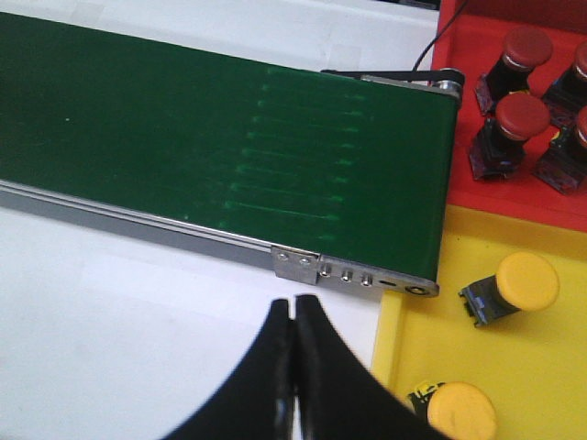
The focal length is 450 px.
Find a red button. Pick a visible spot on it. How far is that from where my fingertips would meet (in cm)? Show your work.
Where the fingertips would meet: at (302, 333), depth ≈ 11.7 cm
Red button: at (523, 115), depth ≈ 33.2 cm
Ahead = object depth - fingertip depth = 33.2 - 11.7 = 21.5 cm
Right of the fingertips ≈ 16.7 cm
Down from the fingertips ≈ -10.1 cm
Straight-line distance = √(ahead² + right² + down²) = √(21.5² + 16.7² + (-10.1)²) = 29.0 cm
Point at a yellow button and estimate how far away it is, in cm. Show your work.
Position in the image: (526, 279)
Edges: (527, 252), (527, 310)
Span in pixels = 310 - 252 = 58 px
Physical span ≈ 3.6 cm
Depth = focal length · physical span / span in pixels = 450 · 3.6 / 58 = 27.9 cm
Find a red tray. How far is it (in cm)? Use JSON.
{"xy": [470, 48], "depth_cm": 45.8}
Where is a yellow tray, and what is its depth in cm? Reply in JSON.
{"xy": [526, 359], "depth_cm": 33.7}
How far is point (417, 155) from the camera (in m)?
0.330
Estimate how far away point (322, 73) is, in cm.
36.1
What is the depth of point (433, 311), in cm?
35.3
